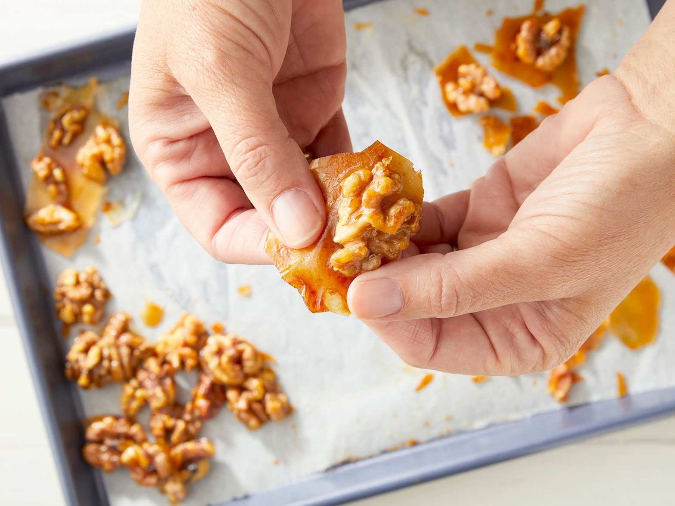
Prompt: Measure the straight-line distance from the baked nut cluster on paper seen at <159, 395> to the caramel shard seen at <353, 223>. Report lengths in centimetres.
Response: 16.2

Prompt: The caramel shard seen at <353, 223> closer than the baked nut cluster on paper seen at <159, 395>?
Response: yep

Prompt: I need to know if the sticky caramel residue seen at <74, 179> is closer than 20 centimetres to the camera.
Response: nope

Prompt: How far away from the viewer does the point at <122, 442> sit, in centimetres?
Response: 35.3

